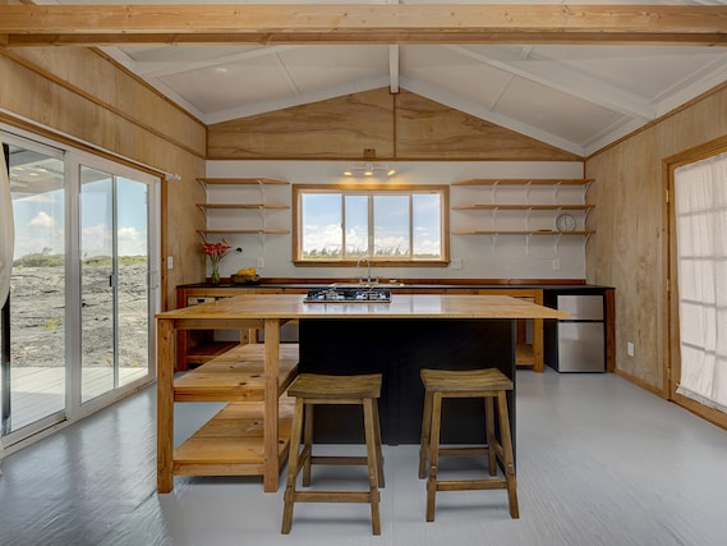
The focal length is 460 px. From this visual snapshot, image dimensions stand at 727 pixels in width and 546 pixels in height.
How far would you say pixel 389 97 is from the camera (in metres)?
5.52

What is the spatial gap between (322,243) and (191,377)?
339 centimetres

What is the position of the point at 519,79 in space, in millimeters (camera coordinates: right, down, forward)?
(1505, -1867, 4442)

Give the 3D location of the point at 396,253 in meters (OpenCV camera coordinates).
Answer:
(0.41, -0.24, 5.66)

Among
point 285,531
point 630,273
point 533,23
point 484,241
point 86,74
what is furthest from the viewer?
point 484,241

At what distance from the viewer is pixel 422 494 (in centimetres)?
230

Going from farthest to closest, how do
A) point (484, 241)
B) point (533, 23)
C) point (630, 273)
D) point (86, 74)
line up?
point (484, 241) → point (630, 273) → point (86, 74) → point (533, 23)

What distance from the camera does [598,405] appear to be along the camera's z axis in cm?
371

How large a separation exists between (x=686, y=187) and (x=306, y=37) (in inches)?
122

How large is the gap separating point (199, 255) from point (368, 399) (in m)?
3.97

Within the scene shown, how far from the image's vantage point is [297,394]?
6.85 feet

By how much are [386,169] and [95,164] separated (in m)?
2.62

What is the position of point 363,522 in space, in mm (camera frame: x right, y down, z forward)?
(-1, 1123, 2061)

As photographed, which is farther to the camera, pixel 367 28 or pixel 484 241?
pixel 484 241

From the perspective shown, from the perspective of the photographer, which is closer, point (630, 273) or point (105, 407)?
point (105, 407)

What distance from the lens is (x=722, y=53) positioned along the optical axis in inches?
122

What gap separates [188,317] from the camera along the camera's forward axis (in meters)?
2.22

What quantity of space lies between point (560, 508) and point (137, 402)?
3.26 meters

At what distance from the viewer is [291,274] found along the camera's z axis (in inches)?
220

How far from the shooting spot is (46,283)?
3.11 metres

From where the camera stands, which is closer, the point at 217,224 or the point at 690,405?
the point at 690,405

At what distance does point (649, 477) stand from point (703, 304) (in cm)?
163

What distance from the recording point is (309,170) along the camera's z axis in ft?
18.3
